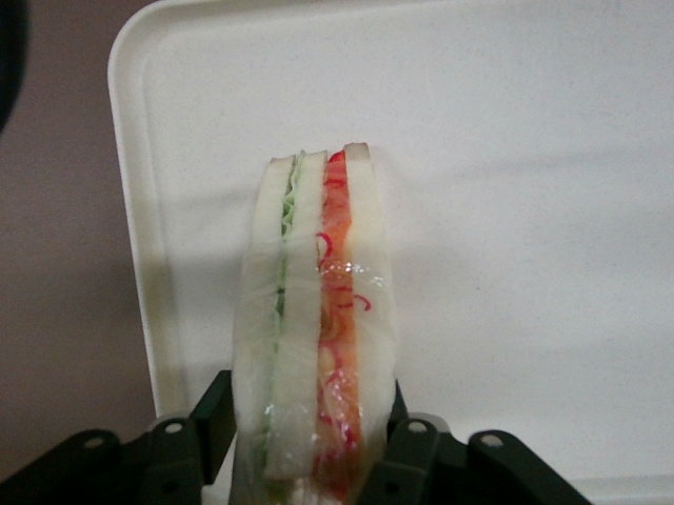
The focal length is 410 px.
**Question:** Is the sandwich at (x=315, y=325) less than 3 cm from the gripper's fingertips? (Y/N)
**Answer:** N

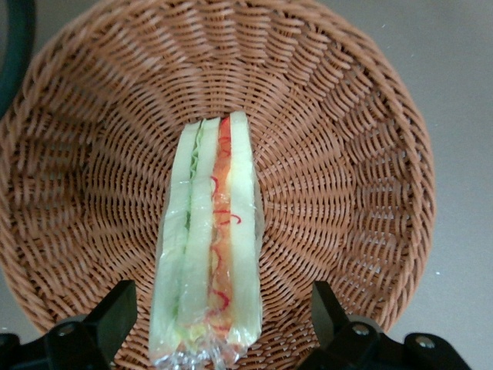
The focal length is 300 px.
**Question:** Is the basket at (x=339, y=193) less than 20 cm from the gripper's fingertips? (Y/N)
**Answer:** Y

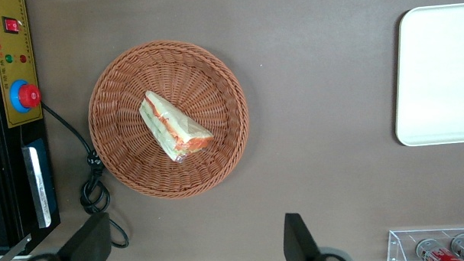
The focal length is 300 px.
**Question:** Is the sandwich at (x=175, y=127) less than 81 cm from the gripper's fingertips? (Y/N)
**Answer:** Y

